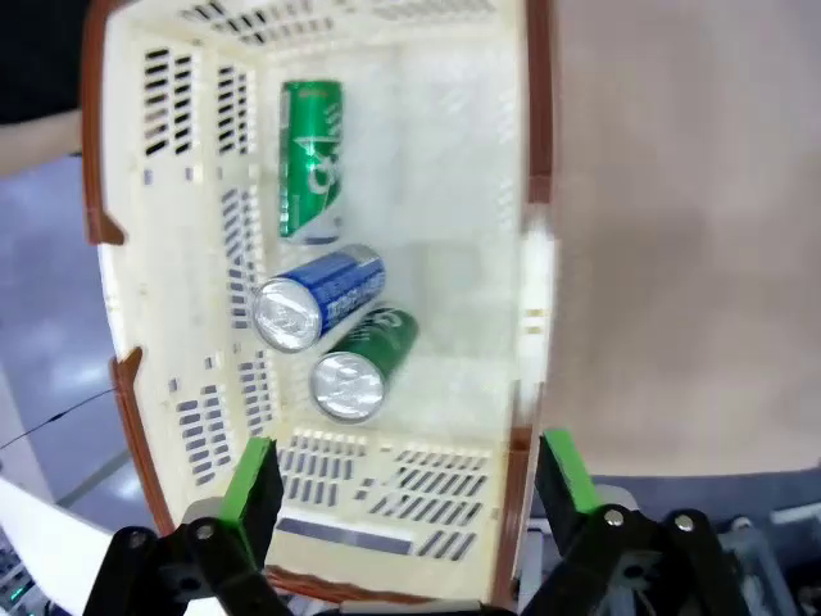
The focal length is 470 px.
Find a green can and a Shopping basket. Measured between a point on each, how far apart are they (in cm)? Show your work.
Green can: pixel (309, 103), depth ≈ 32.7 cm
Shopping basket: pixel (403, 506), depth ≈ 34.4 cm
Gap across the image ≈ 32.0 cm
Depth gap = 34.4 − 32.7 = 1.7 cm
Distance = √(gap across the image² + depth gap²) = √(32.0² + 1.7²) = 32.0 cm
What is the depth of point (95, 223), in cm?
22.3
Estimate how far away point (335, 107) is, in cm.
34.3
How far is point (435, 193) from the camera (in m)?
0.373
